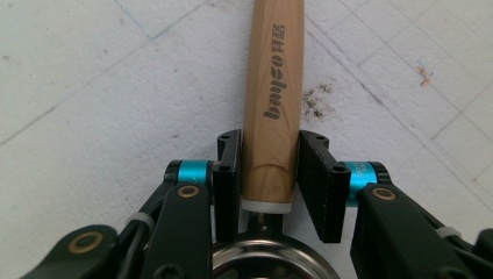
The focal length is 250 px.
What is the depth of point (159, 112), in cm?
12.0
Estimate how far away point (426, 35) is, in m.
0.13
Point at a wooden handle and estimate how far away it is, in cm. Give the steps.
Pixel: (272, 100)
Edges: (246, 103), (300, 107)
Size in pixels = √((300 - 246)² + (107 - 103)²) = 54 px
Actual size ≈ 2.0 cm
Depth = focal length · actual size / size in pixels = 250 · 2.0 / 54 = 9.3 cm
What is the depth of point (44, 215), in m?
0.11
